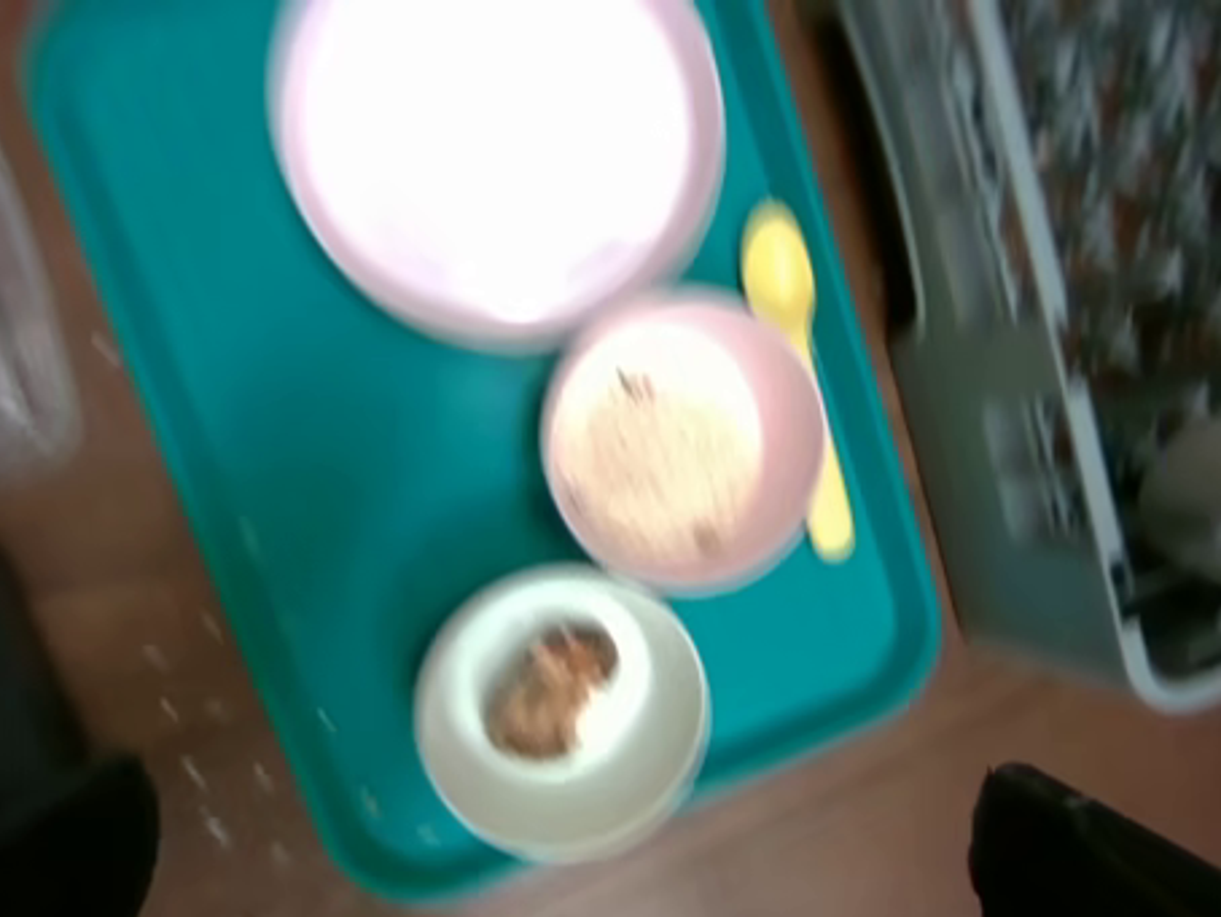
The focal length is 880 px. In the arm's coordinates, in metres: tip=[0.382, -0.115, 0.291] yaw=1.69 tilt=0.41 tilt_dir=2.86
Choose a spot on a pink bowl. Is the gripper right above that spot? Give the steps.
Pink bowl: at (692, 321)
Going straight down, the gripper lands at: (451, 512)
Offset right in the image: about 0.100 m
Offset up in the image: about 0.083 m
Image right, in the arm's axes = (cos(yaw), sin(yaw)) = (cos(1.69), sin(1.69)) = (-0.119, 0.993)
Image up, in the arm's axes = (-sin(yaw), cos(yaw)) = (-0.993, -0.119)
Move = offset right * image right + offset up * image up = 0.100 * (-0.119, 0.993) + 0.083 * (-0.993, -0.119) = (-0.094, 0.089) m
Target = tip + move = (0.382, -0.115) + (-0.094, 0.089) = (0.288, -0.026) m
Length of the move = sqrt((-0.094)^2 + 0.089^2) = 0.129 m
Lined up (within 0.02 m)? 0.129 >= 0.02, so no
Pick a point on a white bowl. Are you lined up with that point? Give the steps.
White bowl: at (568, 810)
Going straight down, the gripper lands at: (451, 512)
Offset right in the image: about 0.048 m
Offset up in the image: about -0.126 m
Image right, in the arm's axes = (cos(yaw), sin(yaw)) = (cos(1.69), sin(1.69)) = (-0.119, 0.993)
Image up, in the arm's axes = (-sin(yaw), cos(yaw)) = (-0.993, -0.119)
Move = offset right * image right + offset up * image up = 0.048 * (-0.119, 0.993) + (-0.126) * (-0.993, -0.119) = (0.119, 0.063) m
Target = tip + move = (0.382, -0.115) + (0.119, 0.063) = (0.501, -0.052) m
Length of the move = sqrt(0.119^2 + 0.063^2) = 0.135 m
Lined up (within 0.02 m)? 0.135 >= 0.02, so no
